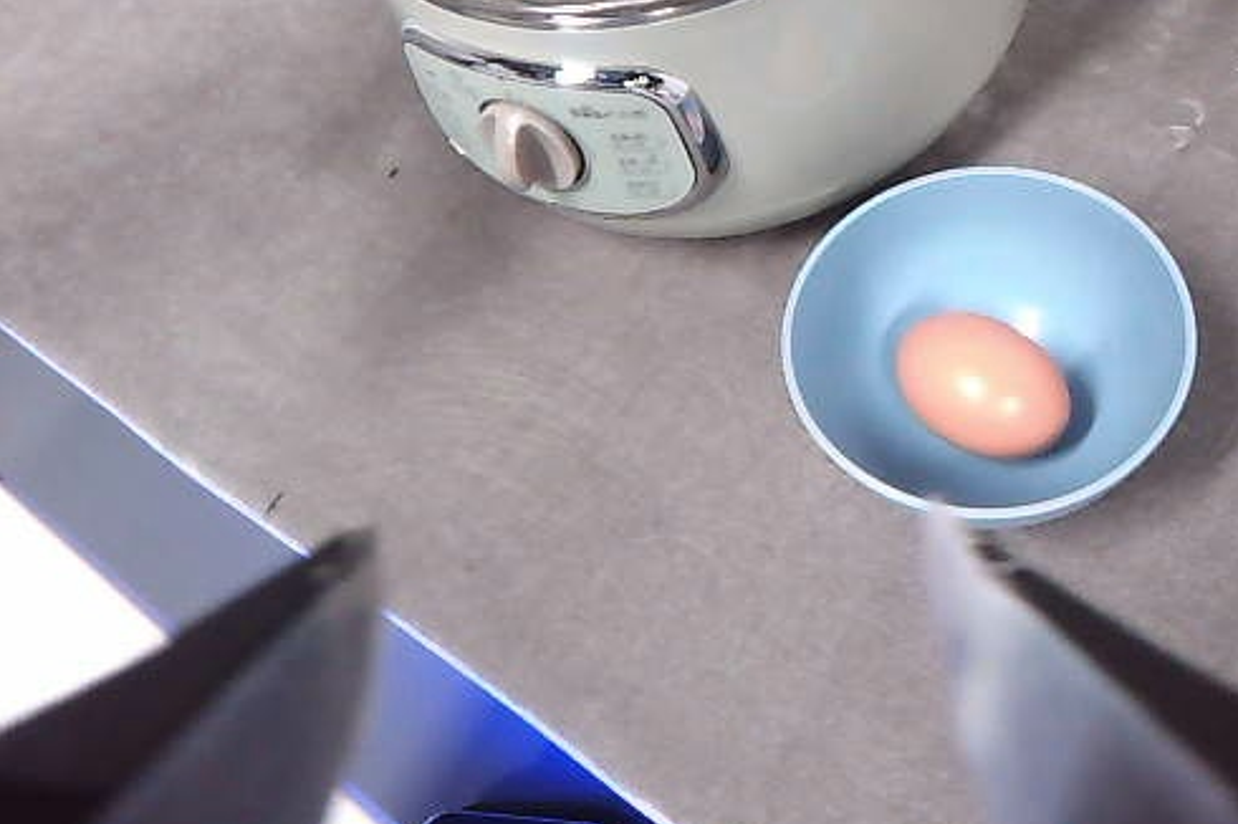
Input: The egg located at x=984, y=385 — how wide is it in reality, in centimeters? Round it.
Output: ~6 cm
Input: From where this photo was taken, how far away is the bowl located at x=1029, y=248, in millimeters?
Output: ~382 mm
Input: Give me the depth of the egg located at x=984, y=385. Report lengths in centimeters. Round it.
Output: ~36 cm
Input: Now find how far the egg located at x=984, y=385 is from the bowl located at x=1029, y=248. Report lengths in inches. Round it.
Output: ~2 in
